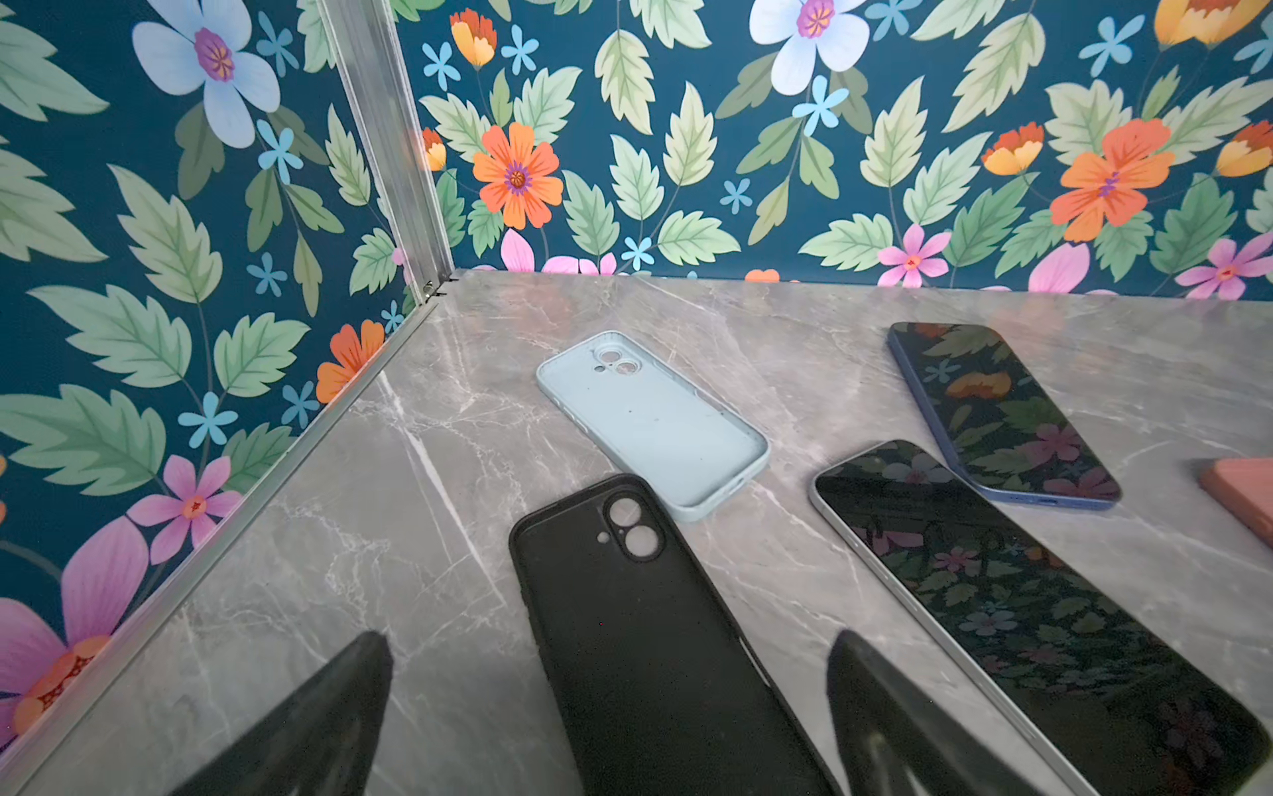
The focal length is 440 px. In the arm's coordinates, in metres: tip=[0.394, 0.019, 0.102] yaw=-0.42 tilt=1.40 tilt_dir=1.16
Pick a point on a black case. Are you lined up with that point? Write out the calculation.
Black case: pixel (653, 619)
Where the gripper would land, going straight down: (616, 793)
Error right in the picture ≈ 0.017 m
Error up in the picture ≈ 0.053 m
Picture right, in the arm's axes = (cos(yaw), sin(yaw)) = (cos(-0.42), sin(-0.42)) = (0.913, -0.408)
Picture up, in the arm's axes = (-sin(yaw), cos(yaw)) = (0.408, 0.913)
Move = error right × picture right + error up × picture up = 0.017 × (0.913, -0.408) + 0.053 × (0.408, 0.913) = (0.037, 0.041) m
New position = tip + move = (0.394, 0.019) + (0.037, 0.041) = (0.431, 0.060) m
Length of the move = √(0.037² + 0.041²) = 0.055 m
Lined up (within 0.02 m)? 0.055 ≥ 0.02, so no
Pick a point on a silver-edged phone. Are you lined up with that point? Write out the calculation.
Silver-edged phone: pixel (998, 605)
Where the gripper would land, going straight down: (616, 793)
Error right in the picture ≈ 0.157 m
Error up in the picture ≈ 0.051 m
Picture right, in the arm's axes = (cos(yaw), sin(yaw)) = (cos(-0.42), sin(-0.42)) = (0.913, -0.408)
Picture up, in the arm's axes = (-sin(yaw), cos(yaw)) = (0.408, 0.913)
Move = error right × picture right + error up × picture up = 0.157 × (0.913, -0.408) + 0.051 × (0.408, 0.913) = (0.164, -0.017) m
New position = tip + move = (0.394, 0.019) + (0.164, -0.017) = (0.558, 0.002) m
Length of the move = √(0.164² + (-0.017)²) = 0.165 m
Lined up (within 0.02 m)? 0.165 ≥ 0.02, so no
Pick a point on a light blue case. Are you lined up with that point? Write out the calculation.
Light blue case: pixel (653, 419)
Where the gripper would land, going straight down: (616, 793)
Error right in the picture ≈ 0.026 m
Error up in the picture ≈ 0.167 m
Picture right, in the arm's axes = (cos(yaw), sin(yaw)) = (cos(-0.42), sin(-0.42)) = (0.913, -0.408)
Picture up, in the arm's axes = (-sin(yaw), cos(yaw)) = (0.408, 0.913)
Move = error right × picture right + error up × picture up = 0.026 × (0.913, -0.408) + 0.167 × (0.408, 0.913) = (0.092, 0.142) m
New position = tip + move = (0.394, 0.019) + (0.092, 0.142) = (0.486, 0.161) m
Length of the move = √(0.092² + 0.142²) = 0.169 m
Lined up (within 0.02 m)? 0.169 ≥ 0.02, so no
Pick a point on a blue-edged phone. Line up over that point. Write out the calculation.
Blue-edged phone: pixel (998, 412)
Where the gripper would land, going straight down: (616, 793)
Error right in the picture ≈ 0.225 m
Error up in the picture ≈ 0.155 m
Picture right, in the arm's axes = (cos(yaw), sin(yaw)) = (cos(-0.42), sin(-0.42)) = (0.913, -0.408)
Picture up, in the arm's axes = (-sin(yaw), cos(yaw)) = (0.408, 0.913)
Move = error right × picture right + error up × picture up = 0.225 × (0.913, -0.408) + 0.155 × (0.408, 0.913) = (0.269, 0.050) m
New position = tip + move = (0.394, 0.019) + (0.269, 0.050) = (0.663, 0.069) m
Length of the move = √(0.269² + 0.050²) = 0.274 m
Lined up already (within 0.02 m)? 0.274 ≥ 0.02, so no
